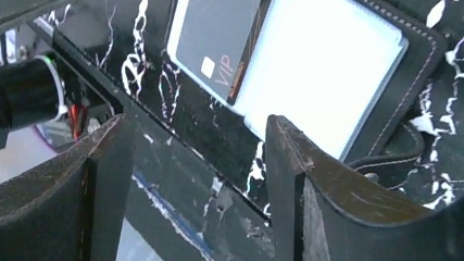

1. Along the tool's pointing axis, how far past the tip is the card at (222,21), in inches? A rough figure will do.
Roughly 4 inches.
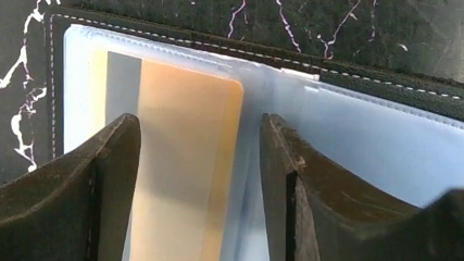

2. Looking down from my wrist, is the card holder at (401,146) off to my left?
No.
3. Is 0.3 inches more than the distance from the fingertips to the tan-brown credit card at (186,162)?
No.
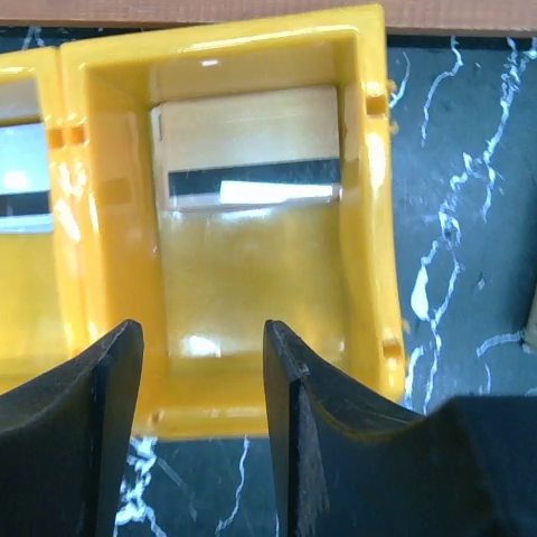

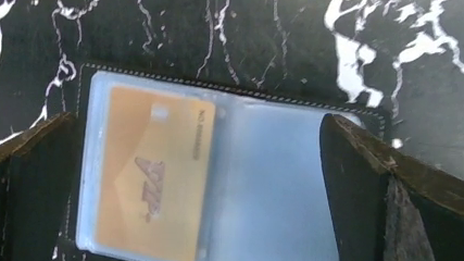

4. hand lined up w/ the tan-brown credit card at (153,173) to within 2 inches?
No.
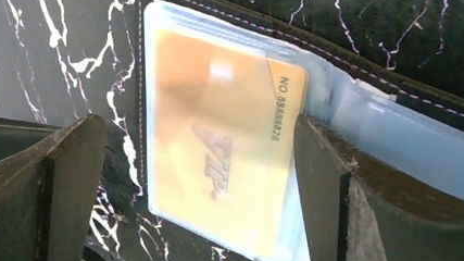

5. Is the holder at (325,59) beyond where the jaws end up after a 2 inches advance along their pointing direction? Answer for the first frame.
Yes.
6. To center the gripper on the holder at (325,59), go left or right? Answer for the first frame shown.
From what I can see, right.
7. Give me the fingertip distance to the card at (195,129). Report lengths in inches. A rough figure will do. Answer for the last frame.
Something like 1 inch.
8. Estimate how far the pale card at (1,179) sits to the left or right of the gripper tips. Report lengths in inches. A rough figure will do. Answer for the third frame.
4 inches to the left, more or less.
